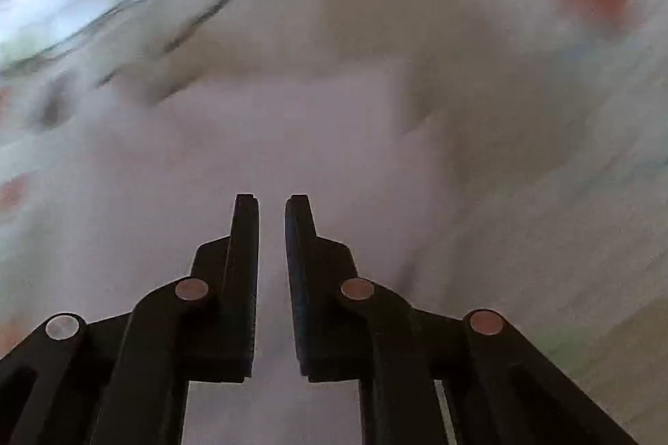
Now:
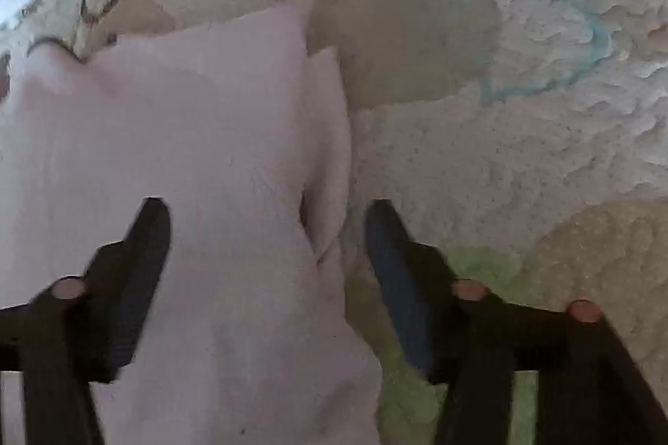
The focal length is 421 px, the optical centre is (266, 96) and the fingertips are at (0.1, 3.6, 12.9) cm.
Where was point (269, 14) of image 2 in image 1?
[362, 77]
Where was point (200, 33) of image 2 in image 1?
[287, 83]
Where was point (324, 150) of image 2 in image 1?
[420, 225]
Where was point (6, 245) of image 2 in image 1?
[61, 271]
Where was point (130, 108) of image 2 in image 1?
[207, 151]
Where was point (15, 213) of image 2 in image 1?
[73, 240]
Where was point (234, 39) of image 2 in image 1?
[325, 93]
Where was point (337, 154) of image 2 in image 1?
[434, 231]
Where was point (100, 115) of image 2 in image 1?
[174, 155]
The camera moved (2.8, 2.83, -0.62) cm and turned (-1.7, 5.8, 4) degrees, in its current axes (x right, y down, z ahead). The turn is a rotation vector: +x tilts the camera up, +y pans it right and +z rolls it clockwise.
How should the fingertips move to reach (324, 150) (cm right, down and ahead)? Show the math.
Same point in image 1: (420, 225)
Lens distortion: too large to triangulate
Depth ≈ 17.6 cm
Right of the camera = (x - centre x) * depth / focal length = (324 - 266) * 17.6 / 421 = 2.4 cm
Down from the camera = (y - centre y) * depth / focal length = (150 - 96) * 17.6 / 421 = 2.3 cm
From the fingertips = (right, down, depth) - fingertips = (2.4, 2.3, 17.6) - (0.1, 3.6, 12.9) = (2.3, -1.3, 4.7) cm
Between the fingers? no
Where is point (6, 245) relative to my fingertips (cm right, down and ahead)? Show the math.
Same point in image 1: (61, 271)
Lens distortion: too large to triangulate
Depth ≈ 18.7 cm
Right of the camera ≈ -14.2 cm
Down from the camera ≈ 8.1 cm
From the fingertips = (right, down, depth) - fingertips = (-14.2, 8.1, 18.7) - (0.1, 3.6, 12.9) = (-14.3, 4.5, 5.8) cm
Between the fingers? no
